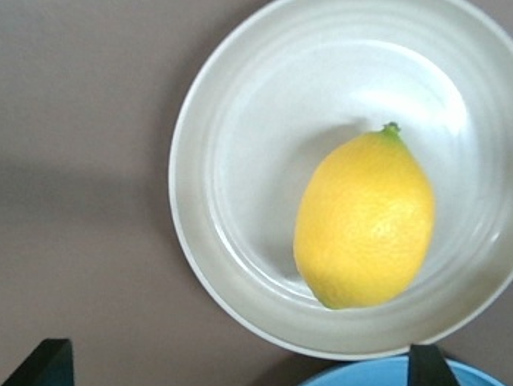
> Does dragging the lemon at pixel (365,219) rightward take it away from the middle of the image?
yes
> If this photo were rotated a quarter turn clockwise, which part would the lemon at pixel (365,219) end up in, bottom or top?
bottom
